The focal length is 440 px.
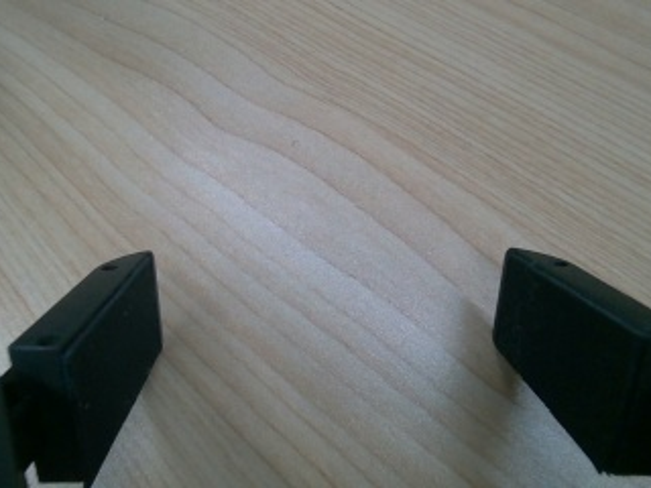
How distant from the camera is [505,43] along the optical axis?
0.160 m

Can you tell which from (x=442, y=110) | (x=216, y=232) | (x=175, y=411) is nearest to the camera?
(x=175, y=411)

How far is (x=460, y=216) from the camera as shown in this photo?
0.122 metres

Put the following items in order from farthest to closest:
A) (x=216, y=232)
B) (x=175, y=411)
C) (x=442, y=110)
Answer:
(x=442, y=110), (x=216, y=232), (x=175, y=411)

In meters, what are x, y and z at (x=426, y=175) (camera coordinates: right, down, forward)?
(0.028, -0.019, 0.128)

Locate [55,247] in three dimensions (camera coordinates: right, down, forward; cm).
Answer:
(-6.9, 0.1, 10.8)

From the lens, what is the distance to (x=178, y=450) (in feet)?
0.290

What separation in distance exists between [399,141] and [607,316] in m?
0.082

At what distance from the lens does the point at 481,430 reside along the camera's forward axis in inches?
3.77

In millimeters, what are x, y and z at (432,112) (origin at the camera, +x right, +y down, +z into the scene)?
(33, -41, 141)

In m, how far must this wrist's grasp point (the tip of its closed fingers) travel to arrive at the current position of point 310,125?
0.048

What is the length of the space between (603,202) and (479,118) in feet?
0.137

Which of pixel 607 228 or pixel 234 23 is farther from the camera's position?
pixel 234 23

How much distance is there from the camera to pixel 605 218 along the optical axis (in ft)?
0.412

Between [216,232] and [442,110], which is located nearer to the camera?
[216,232]

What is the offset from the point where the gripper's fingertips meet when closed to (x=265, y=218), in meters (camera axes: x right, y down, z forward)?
(-0.016, -0.013, 0.005)

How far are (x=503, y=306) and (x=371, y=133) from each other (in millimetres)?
68

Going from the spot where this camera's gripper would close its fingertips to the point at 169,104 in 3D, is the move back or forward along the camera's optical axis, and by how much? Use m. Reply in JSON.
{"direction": "forward", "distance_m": 0.022}

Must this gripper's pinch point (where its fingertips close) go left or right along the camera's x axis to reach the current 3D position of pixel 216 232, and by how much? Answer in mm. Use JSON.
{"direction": "left", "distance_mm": 28}

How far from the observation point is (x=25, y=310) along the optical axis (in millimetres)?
100

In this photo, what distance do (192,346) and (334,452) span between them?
39 millimetres

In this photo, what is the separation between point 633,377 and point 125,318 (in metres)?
0.074

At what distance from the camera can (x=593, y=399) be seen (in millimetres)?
69

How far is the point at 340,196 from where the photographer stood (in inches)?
4.83

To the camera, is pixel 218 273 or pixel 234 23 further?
pixel 234 23

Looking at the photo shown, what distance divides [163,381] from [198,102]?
86mm

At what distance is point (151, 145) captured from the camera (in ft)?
0.415
